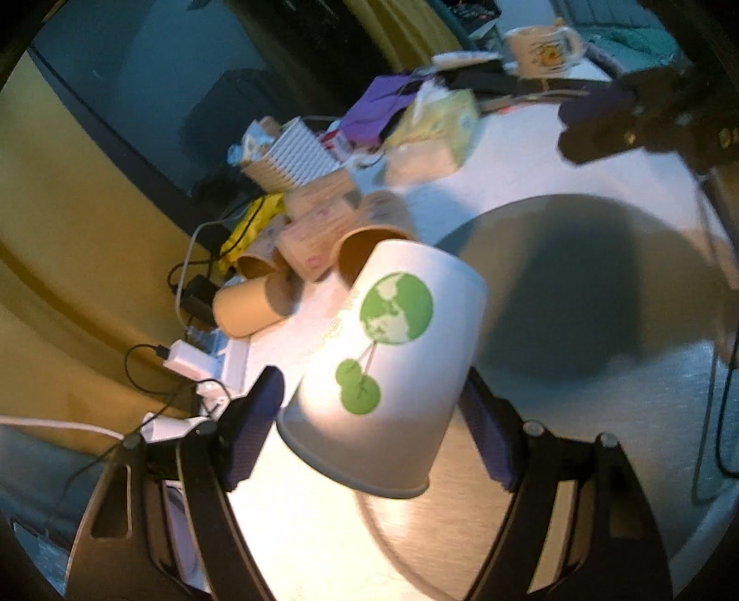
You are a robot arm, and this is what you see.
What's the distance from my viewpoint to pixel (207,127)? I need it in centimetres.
About 44.7 centimeters
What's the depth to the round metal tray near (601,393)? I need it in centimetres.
About 11.6 centimeters
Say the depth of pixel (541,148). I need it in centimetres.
About 22.7 centimeters
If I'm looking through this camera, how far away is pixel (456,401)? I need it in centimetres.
About 9.2 centimeters
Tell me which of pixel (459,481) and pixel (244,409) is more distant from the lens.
Pixel (459,481)
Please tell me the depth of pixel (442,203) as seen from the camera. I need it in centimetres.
About 26.9 centimeters
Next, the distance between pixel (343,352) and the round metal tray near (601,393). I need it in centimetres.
About 15.1 centimeters
